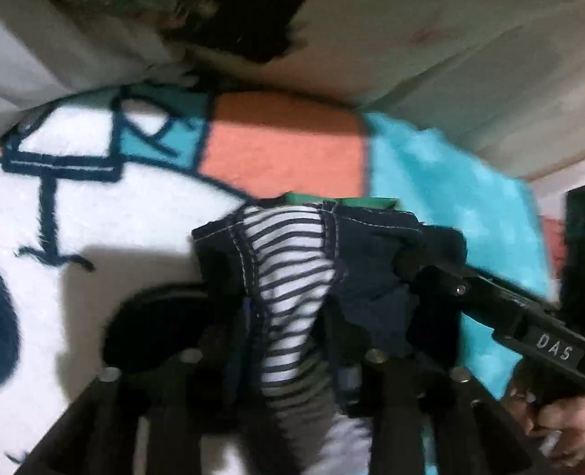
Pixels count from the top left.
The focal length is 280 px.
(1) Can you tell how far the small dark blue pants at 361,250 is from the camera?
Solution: Seen from the camera, the small dark blue pants at 361,250 lies at a depth of 14.1 centimeters.
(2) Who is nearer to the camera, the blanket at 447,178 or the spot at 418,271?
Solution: Out of the blanket at 447,178 and the spot at 418,271, closest to the camera is the spot at 418,271.
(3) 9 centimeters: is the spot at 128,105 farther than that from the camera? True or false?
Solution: true
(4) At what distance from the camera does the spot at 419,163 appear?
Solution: In this image, the depth of the spot at 419,163 is roughly 26.3 centimeters.
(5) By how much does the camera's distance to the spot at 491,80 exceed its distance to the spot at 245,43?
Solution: The difference in camera distance, the spot at 491,80 minus the spot at 245,43, is 6.8 centimeters.
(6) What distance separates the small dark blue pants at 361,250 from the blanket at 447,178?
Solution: Measured in 3D, the distance from the small dark blue pants at 361,250 to the blanket at 447,178 is 22.1 centimeters.
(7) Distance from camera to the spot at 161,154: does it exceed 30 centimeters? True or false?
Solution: false
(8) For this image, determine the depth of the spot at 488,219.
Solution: From the lens, the spot at 488,219 is about 31.4 centimeters away.
